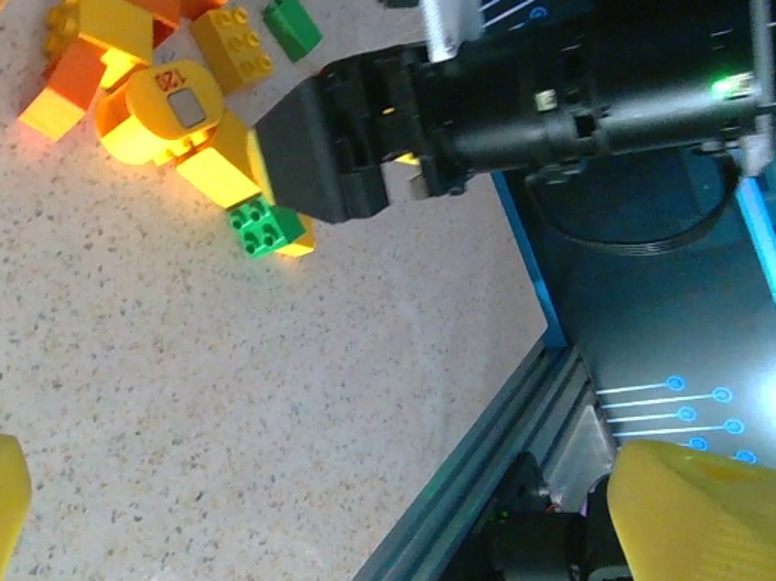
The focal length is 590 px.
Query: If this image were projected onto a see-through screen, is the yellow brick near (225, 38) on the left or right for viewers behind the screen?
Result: right
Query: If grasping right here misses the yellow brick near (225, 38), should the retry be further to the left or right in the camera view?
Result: left
